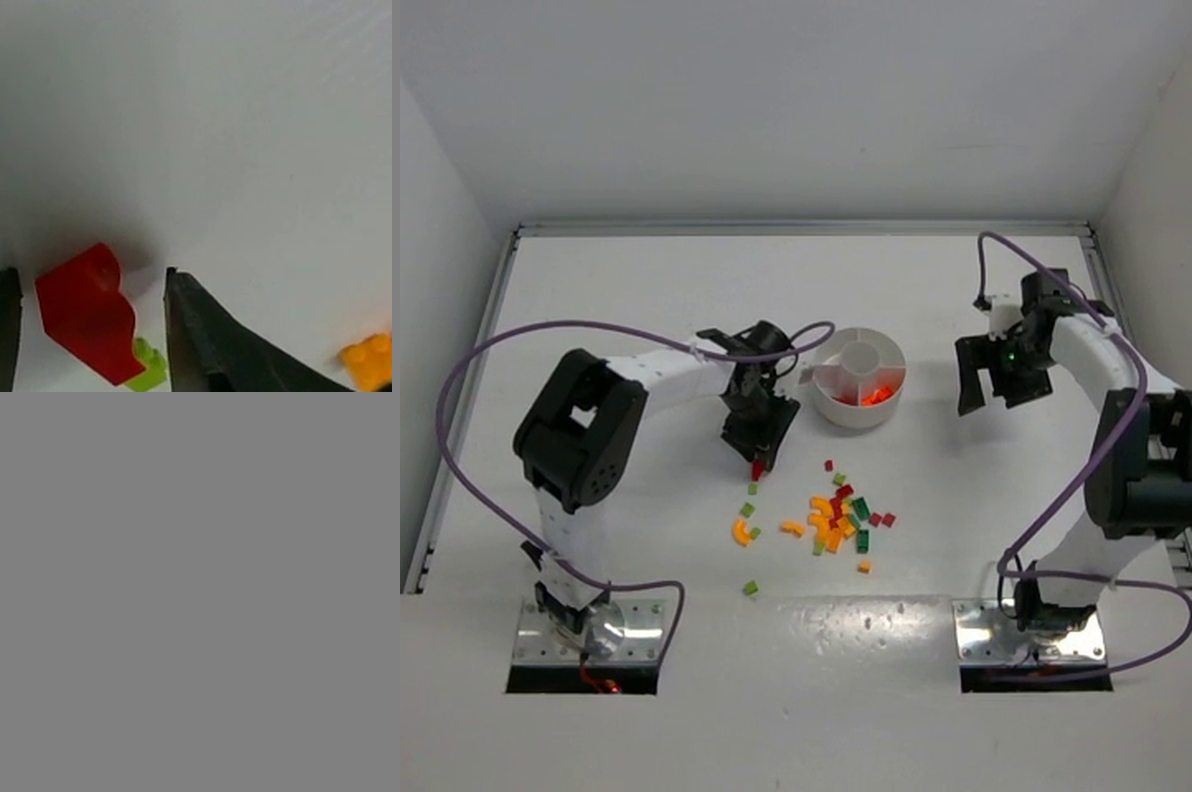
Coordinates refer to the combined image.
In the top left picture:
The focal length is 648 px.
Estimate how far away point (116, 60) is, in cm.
11.7
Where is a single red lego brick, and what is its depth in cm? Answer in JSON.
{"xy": [88, 312], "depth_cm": 14.2}
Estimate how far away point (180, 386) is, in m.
0.112
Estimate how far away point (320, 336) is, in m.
0.199
